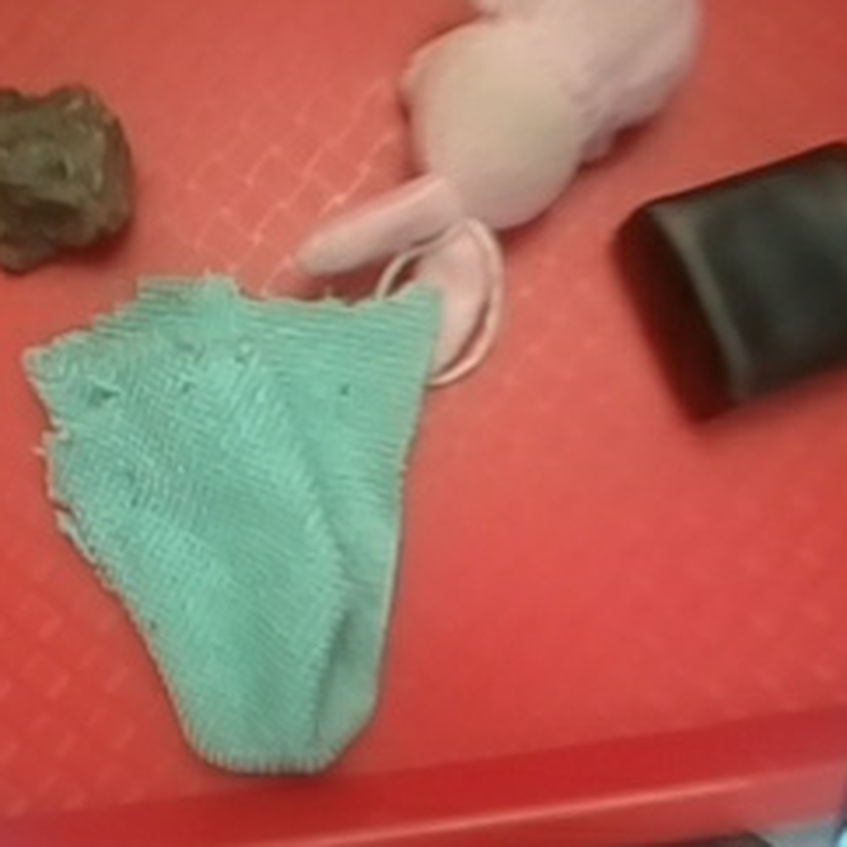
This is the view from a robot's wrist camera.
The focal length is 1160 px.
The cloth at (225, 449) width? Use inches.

I'd estimate 2.5 in.

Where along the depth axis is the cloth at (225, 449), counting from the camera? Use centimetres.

I'd say 20.5 cm.

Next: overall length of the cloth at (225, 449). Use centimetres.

It measures roughly 8.8 cm.

